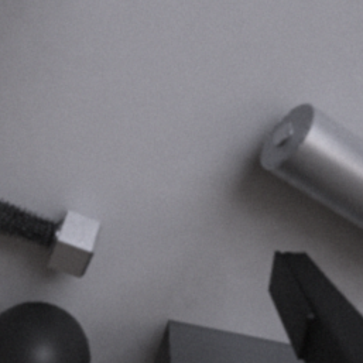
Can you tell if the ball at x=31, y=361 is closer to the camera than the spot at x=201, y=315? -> Yep
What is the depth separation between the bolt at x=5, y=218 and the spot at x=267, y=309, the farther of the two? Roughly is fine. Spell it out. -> Four centimetres
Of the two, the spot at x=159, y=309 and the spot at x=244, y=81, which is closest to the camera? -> The spot at x=244, y=81
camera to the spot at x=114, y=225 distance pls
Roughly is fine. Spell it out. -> Sixteen centimetres
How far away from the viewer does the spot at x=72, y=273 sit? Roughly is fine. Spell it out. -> Fourteen centimetres
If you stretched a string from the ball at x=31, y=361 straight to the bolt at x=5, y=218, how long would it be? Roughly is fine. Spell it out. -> Five centimetres
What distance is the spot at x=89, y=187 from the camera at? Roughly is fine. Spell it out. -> Fifteen centimetres
